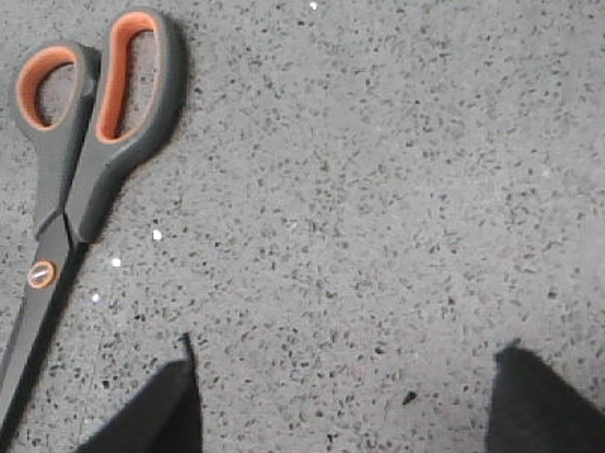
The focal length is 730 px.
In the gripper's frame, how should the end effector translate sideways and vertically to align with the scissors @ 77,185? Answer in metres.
left by 0.103, down by 0.020
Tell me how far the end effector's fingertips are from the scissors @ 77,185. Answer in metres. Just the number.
0.200
